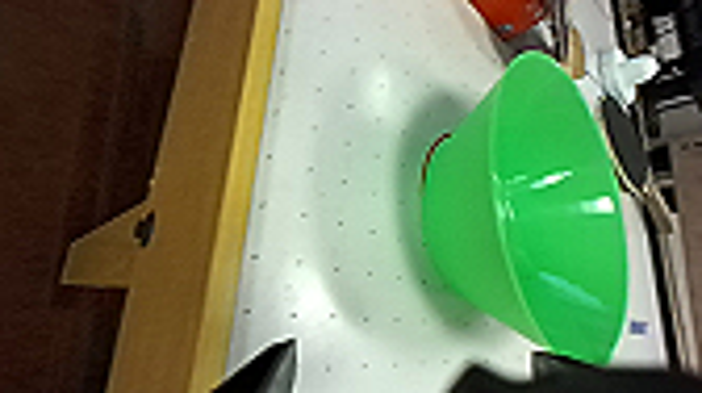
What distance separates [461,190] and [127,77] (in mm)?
935

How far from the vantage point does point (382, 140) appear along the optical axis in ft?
0.84

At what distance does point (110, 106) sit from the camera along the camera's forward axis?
0.86 meters

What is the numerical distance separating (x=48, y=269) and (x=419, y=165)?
31.81 inches

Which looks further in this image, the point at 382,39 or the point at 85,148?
the point at 85,148

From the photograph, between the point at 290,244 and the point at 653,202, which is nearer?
the point at 290,244

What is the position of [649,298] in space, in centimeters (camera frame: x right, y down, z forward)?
(47.4, 16.3, 60.2)

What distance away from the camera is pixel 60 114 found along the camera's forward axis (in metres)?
0.80

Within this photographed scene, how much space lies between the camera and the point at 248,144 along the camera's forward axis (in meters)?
0.17

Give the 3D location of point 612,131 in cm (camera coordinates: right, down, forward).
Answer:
(40.4, -10.0, 58.7)

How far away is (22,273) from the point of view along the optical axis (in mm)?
716

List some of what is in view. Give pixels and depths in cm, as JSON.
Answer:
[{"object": "bowl", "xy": [528, 211], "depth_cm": 34.0}]

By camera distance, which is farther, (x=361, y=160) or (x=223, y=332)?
(x=361, y=160)

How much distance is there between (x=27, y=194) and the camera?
0.74m

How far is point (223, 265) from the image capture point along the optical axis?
0.15 m

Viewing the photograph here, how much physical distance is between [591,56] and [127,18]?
1.00m

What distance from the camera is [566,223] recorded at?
0.33 meters

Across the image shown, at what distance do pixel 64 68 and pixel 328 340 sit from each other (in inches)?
36.52
